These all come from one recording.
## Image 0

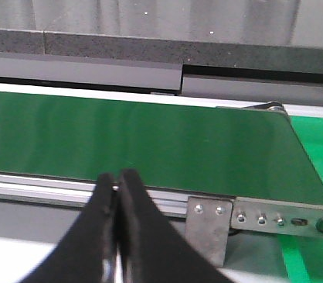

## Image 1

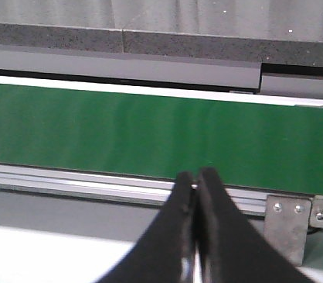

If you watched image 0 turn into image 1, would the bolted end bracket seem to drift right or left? Right.
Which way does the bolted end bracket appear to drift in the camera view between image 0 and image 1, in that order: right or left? Right.
